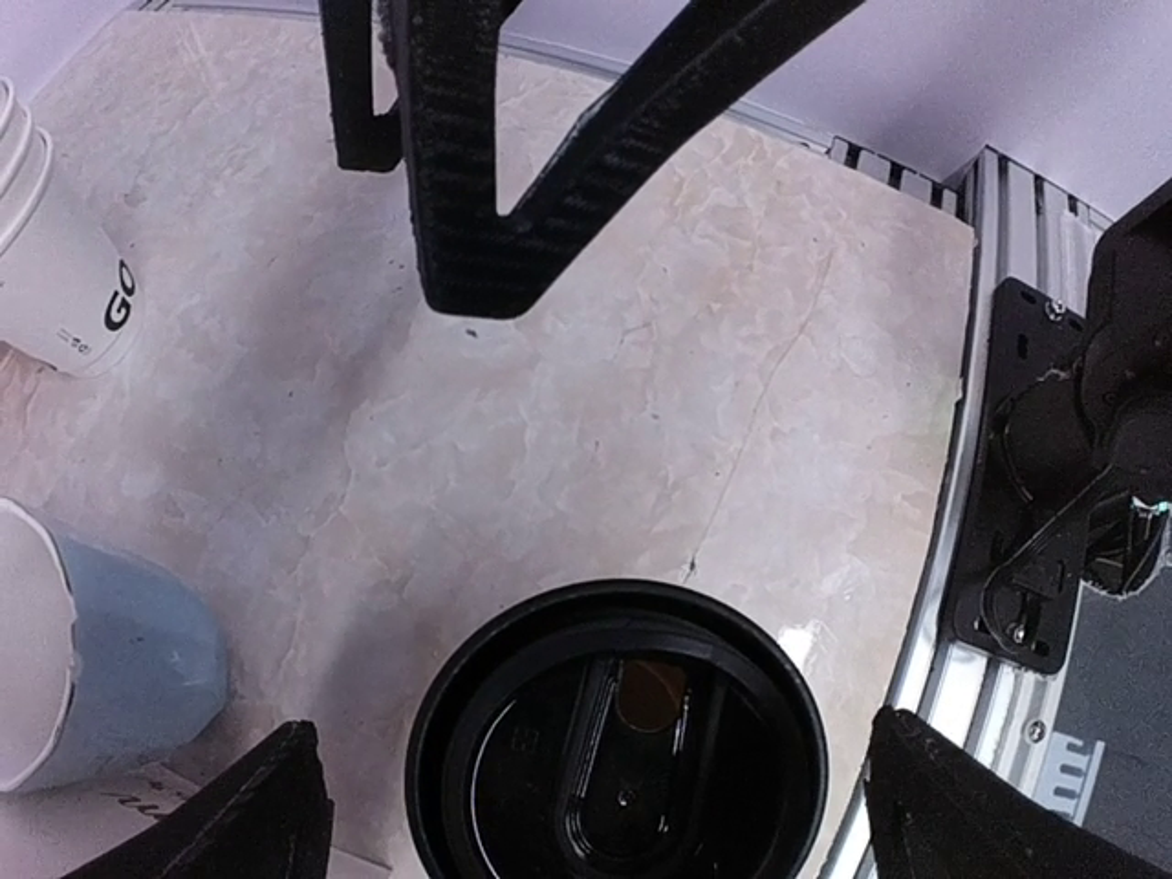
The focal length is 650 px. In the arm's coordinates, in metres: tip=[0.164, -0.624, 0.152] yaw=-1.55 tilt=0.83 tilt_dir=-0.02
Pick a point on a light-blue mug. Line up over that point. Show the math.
Light-blue mug: pixel (92, 669)
Where the gripper would land: (579, 719)
Error right in the picture ~ -0.128 m
Error up in the picture ~ 0.006 m
Picture right, in the arm's axes = (cos(yaw), sin(yaw)) = (cos(-1.55), sin(-1.55)) = (0.021, -1.000)
Picture up, in the arm's axes = (-sin(yaw), cos(yaw)) = (1.000, 0.021)
Move = error right * picture right + error up * picture up = -0.128 * (0.021, -1.000) + 0.006 * (1.000, 0.021) = (0.003, 0.128) m
Goal = tip + move = (0.164, -0.624) + (0.003, 0.128) = (0.167, -0.496) m
Length of the move = sqrt(0.003**2 + 0.128**2) = 0.128 m
Lined up before the move (within 0.02 m)? 0.128 >= 0.02, so no
